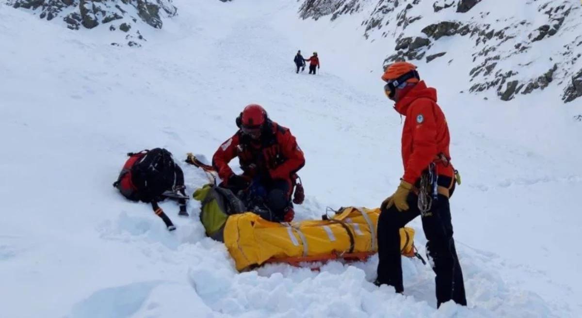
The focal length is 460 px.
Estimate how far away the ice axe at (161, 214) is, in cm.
420.7
